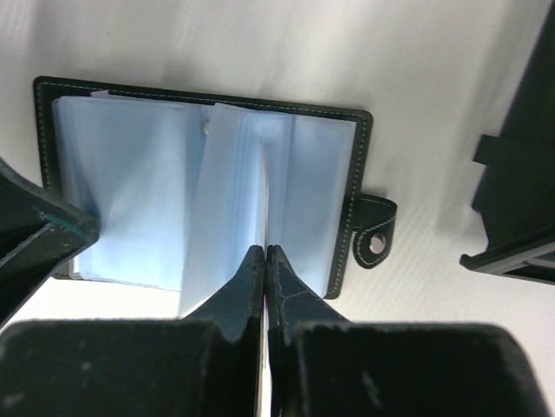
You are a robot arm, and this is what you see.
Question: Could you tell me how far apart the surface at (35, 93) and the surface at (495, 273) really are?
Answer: 22.9 centimeters

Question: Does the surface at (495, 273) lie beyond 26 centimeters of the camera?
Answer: No

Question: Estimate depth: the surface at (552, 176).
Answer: 14.6 centimeters

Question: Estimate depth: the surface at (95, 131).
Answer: 17.3 centimeters

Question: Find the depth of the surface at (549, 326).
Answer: 23.0 centimeters

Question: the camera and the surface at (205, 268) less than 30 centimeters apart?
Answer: Yes

